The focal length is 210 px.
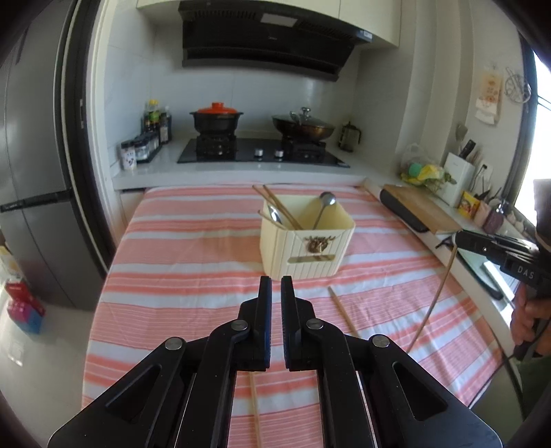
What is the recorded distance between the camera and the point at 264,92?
1067 mm

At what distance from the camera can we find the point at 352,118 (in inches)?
47.86

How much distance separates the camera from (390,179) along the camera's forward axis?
905 millimetres

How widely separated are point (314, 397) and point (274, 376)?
0.225 feet

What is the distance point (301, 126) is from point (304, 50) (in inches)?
19.54

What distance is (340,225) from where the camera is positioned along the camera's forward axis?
424 mm

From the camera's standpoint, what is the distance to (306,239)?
360mm

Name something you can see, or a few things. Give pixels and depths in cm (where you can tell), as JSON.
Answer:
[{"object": "tall grey fridge", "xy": [34, 172]}, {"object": "chopstick", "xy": [437, 296]}, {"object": "cream utensil holder", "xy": [307, 247], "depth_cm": 37.4}, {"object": "pink striped cloth", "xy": [179, 261], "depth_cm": 41.5}, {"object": "wooden cutting board", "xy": [420, 210], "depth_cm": 61.8}, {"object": "lidded wok", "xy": [303, 125], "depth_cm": 85.2}]

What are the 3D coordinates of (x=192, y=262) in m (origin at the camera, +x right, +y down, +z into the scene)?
(-0.171, 0.072, 0.420)

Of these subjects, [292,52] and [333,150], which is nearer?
[292,52]

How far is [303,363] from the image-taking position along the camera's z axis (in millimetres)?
68

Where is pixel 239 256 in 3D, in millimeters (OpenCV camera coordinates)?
(-75, 62, 453)

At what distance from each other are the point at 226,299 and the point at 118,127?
77.6cm

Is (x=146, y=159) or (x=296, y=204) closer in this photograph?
(x=296, y=204)

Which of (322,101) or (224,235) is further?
(322,101)

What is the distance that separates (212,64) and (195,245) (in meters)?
0.982

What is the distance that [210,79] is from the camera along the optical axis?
947 mm

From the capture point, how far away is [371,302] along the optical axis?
1.268ft
